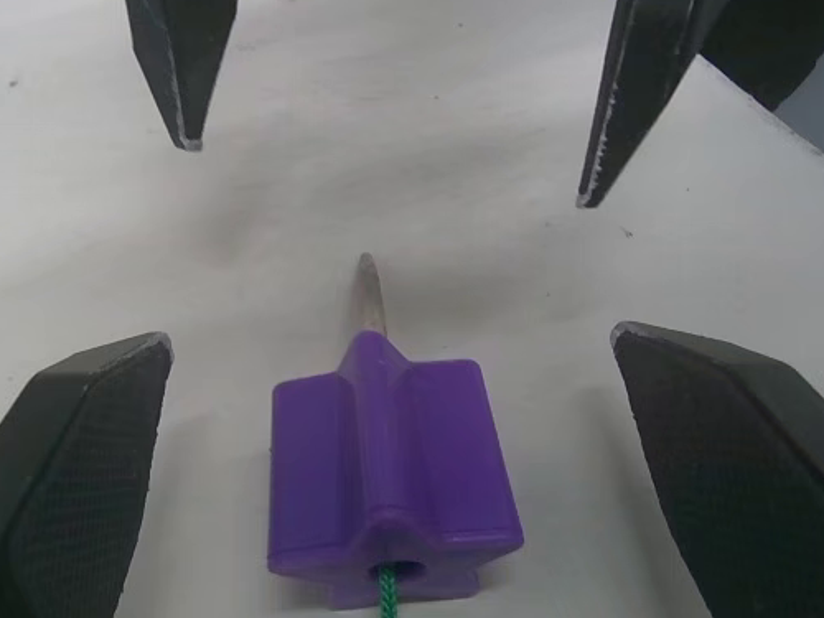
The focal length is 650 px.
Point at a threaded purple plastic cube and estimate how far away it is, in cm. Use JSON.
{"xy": [388, 457], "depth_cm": 8.0}
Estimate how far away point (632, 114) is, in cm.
9.0
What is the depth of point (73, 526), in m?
0.066
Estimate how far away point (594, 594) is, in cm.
9.0
